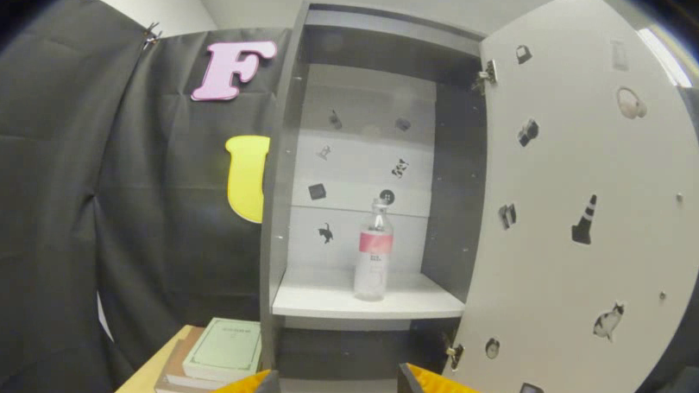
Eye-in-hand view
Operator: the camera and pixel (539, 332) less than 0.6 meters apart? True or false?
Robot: true
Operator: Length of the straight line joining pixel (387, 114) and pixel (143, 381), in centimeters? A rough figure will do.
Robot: 110 centimeters
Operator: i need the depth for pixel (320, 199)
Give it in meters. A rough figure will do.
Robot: 0.71 meters
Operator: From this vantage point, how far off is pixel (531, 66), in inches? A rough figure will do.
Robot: 12 inches
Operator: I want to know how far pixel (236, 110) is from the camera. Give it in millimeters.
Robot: 902 millimeters
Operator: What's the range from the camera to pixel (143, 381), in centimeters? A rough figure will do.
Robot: 41 centimeters
